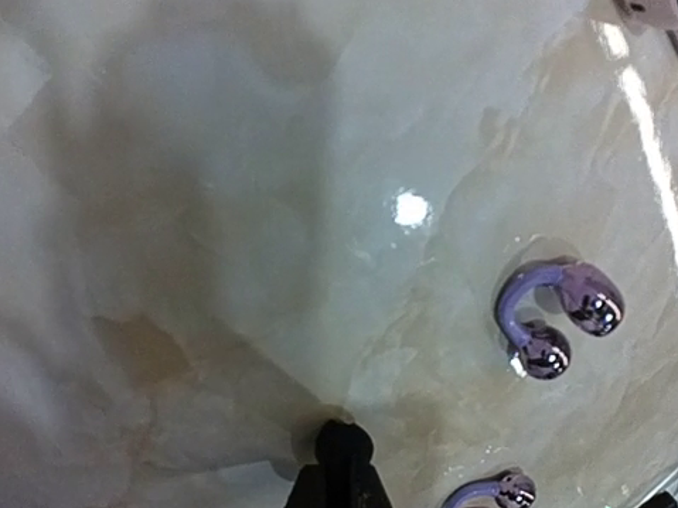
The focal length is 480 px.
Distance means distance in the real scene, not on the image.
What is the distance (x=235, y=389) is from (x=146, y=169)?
4.7 centimetres

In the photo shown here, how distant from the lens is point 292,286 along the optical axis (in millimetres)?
87

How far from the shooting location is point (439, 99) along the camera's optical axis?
0.079m

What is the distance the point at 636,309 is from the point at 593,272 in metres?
0.039

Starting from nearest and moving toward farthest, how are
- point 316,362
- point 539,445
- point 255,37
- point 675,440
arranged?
point 255,37, point 316,362, point 539,445, point 675,440

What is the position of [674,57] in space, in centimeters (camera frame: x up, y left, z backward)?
(4.5, -7.9, -8.7)

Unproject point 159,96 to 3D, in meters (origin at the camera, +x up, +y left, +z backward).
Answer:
(0.024, 0.027, -0.067)

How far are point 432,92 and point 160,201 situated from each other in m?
0.049

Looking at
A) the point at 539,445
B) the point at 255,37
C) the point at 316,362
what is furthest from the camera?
the point at 539,445

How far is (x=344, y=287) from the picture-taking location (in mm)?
89

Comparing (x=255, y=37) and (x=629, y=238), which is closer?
(x=255, y=37)

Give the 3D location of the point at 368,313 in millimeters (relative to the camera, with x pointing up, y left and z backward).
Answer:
(-12, -6, -93)

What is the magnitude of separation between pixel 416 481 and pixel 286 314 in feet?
0.226

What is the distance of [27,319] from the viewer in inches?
2.97

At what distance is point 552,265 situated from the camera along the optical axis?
0.097 m

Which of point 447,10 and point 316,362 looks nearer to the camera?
point 447,10

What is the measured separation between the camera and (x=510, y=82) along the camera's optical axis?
0.080m

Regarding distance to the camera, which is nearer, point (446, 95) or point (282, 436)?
point (446, 95)

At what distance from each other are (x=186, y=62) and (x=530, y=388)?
11.0 cm

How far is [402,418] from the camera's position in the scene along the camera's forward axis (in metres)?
0.109

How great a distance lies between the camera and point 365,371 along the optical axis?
10.0cm

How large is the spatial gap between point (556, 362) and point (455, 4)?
79 mm

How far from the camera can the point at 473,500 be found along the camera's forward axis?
0.135 metres
